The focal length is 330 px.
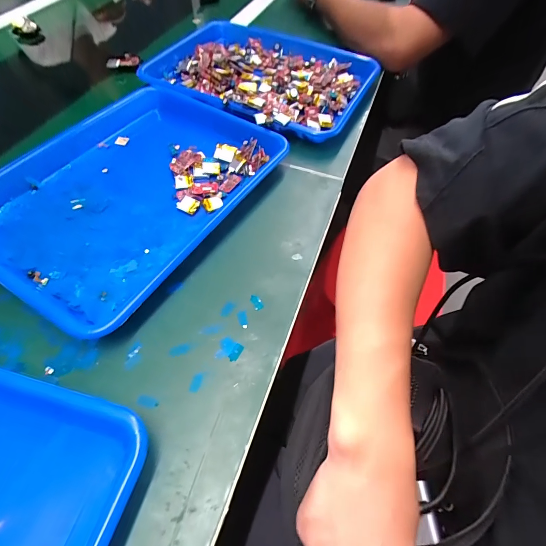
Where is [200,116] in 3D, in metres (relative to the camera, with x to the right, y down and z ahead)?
(-0.101, -0.218, 0.460)

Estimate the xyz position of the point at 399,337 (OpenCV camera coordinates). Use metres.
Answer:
(0.092, 0.047, 0.240)

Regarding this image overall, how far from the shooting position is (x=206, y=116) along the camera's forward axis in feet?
1.498

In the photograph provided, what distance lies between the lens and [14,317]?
29.8 centimetres

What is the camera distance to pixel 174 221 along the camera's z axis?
1.213ft

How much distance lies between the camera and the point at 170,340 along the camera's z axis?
0.975ft

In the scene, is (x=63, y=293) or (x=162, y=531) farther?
(x=63, y=293)

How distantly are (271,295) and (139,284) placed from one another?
0.423ft

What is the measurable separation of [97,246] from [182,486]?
24.0 centimetres

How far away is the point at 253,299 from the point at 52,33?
134.4 cm

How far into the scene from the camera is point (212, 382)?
280mm

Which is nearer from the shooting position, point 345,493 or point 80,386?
point 345,493

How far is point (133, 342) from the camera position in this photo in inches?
11.62

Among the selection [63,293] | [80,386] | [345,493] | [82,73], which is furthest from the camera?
[82,73]

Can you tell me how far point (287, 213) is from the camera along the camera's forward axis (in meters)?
0.392

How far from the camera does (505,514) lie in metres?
0.255

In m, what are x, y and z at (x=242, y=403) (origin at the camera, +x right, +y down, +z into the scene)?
(-0.025, 0.107, 0.271)

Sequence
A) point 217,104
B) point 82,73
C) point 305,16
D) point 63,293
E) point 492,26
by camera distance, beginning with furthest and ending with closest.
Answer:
point 82,73 > point 305,16 > point 492,26 > point 217,104 > point 63,293

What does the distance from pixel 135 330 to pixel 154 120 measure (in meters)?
0.332

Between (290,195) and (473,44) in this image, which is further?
(473,44)

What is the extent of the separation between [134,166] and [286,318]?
0.280 m

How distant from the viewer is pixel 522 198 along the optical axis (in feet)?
0.718

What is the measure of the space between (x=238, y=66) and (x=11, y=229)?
1.368ft
